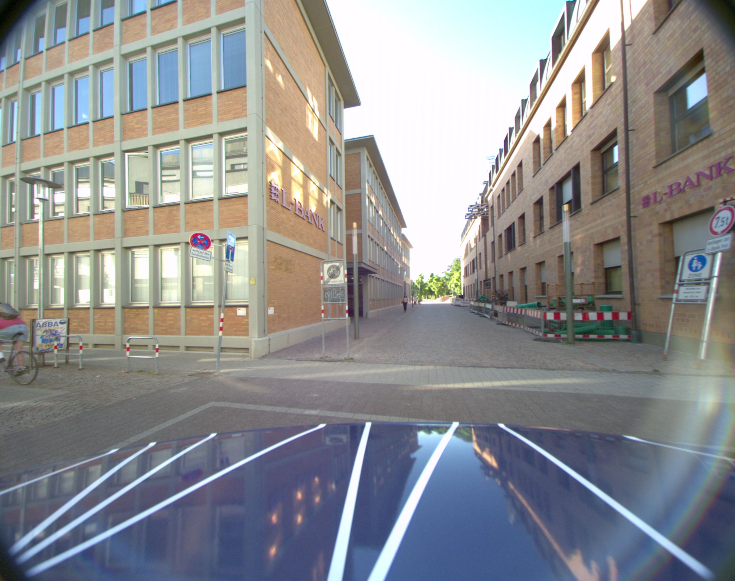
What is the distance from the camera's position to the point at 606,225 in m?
9.45

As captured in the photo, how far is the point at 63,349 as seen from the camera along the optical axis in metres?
6.95

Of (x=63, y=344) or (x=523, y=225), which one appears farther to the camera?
(x=523, y=225)

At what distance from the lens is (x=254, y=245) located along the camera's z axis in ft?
23.7

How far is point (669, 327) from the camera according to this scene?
7.04 metres

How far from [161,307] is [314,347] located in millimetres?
4964

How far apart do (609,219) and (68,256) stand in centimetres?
1938

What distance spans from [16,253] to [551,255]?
23.5 metres

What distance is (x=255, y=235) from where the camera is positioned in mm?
7215

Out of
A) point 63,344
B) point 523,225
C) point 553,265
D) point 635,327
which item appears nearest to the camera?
point 63,344

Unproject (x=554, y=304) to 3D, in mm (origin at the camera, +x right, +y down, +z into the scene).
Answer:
(6988, 412, 9731)

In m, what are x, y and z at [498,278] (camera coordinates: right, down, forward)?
(12.75, -1.48, 25.49)

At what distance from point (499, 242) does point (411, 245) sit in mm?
32194

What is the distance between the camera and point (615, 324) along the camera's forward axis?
8223 millimetres

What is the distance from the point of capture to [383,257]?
27.2m

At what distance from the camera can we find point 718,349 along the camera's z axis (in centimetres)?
584

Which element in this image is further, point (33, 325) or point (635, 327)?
point (635, 327)

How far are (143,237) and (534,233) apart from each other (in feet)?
63.8

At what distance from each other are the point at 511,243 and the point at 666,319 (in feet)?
52.6

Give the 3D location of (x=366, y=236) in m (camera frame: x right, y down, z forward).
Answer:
(-0.20, -4.42, 20.03)

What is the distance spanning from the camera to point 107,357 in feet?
26.7

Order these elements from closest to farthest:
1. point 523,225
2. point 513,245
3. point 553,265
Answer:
point 553,265, point 523,225, point 513,245
